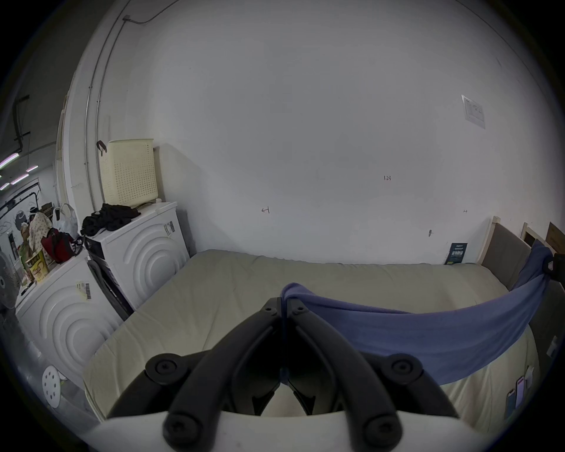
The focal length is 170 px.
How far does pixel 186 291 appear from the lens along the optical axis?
2.214ft

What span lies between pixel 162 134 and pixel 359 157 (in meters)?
1.337

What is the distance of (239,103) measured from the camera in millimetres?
736

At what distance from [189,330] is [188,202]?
0.868m

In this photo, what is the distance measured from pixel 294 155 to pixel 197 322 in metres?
0.861

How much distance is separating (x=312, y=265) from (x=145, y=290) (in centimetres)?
96.5

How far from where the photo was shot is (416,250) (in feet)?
2.581

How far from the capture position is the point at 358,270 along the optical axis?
796 millimetres

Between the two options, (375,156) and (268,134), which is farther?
(268,134)

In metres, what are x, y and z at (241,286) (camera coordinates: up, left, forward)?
(-0.276, 0.192, 0.727)

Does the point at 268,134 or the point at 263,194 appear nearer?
the point at 268,134

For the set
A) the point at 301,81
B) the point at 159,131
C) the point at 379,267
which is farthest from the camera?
the point at 159,131

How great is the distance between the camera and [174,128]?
34.46 inches

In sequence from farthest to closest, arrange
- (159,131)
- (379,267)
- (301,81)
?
(159,131) > (379,267) > (301,81)

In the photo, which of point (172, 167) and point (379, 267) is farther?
point (172, 167)

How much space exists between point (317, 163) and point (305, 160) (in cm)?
6.2

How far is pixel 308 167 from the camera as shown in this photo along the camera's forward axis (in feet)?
2.607

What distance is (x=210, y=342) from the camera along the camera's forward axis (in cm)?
44.8

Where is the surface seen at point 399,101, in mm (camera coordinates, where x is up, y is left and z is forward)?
(622, -578, 535)

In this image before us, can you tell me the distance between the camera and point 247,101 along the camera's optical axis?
725 mm

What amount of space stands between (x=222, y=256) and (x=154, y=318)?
0.550 m

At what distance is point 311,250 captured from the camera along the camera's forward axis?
3.141ft

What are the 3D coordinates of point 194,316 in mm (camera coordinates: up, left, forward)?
(-358, 350, 547)
